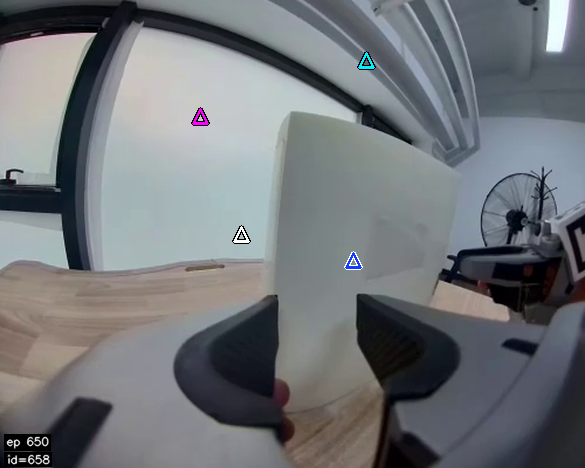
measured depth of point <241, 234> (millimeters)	1003
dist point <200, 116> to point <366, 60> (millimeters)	1013
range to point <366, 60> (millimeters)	699
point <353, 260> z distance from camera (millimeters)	123
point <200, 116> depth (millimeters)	707
